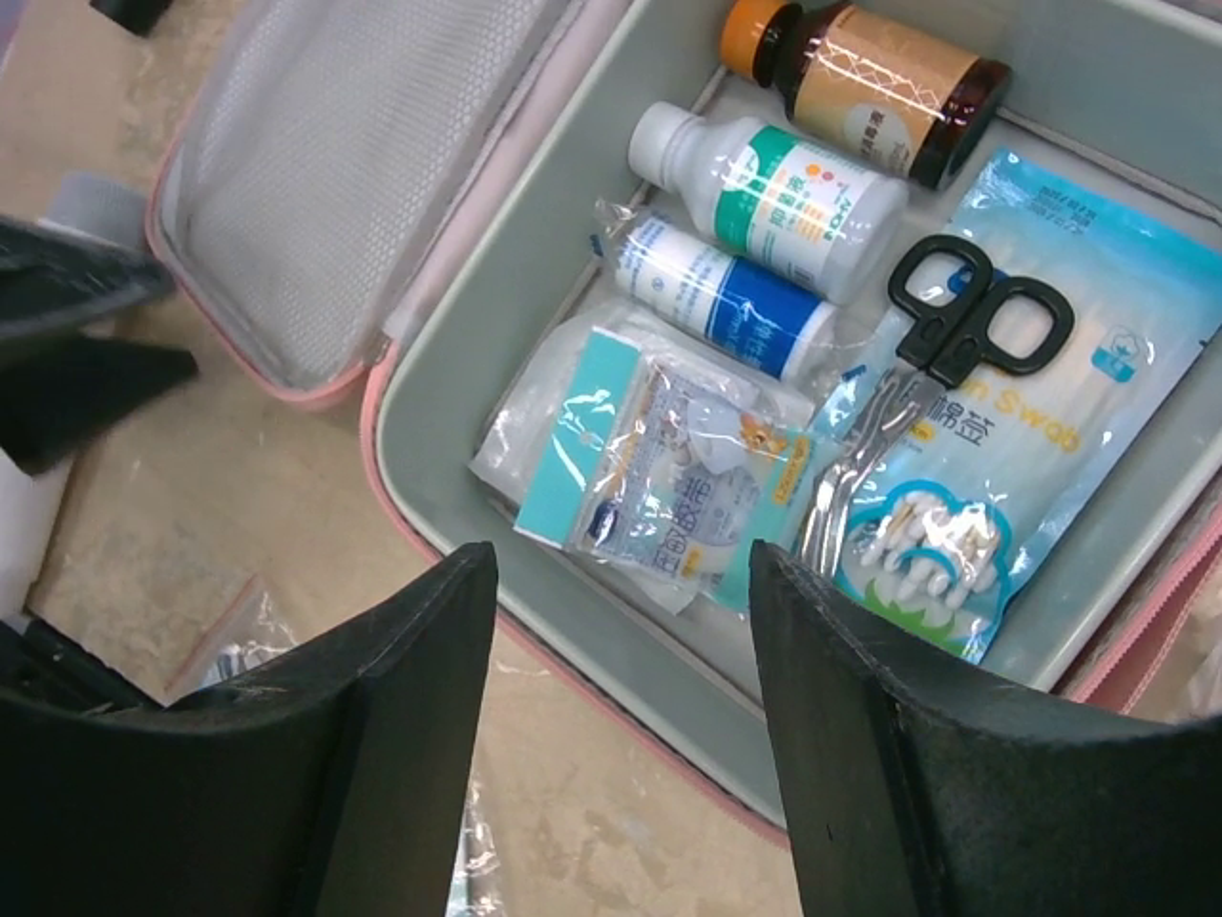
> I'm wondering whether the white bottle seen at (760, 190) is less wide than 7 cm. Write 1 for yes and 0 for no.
1
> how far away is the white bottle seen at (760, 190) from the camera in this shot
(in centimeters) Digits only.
25.9
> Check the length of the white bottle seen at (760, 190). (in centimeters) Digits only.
10.4
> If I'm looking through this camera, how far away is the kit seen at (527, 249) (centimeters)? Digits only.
27.0
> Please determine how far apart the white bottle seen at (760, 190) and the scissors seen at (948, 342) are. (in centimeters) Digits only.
8.3
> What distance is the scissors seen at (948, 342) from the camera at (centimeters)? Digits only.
25.6
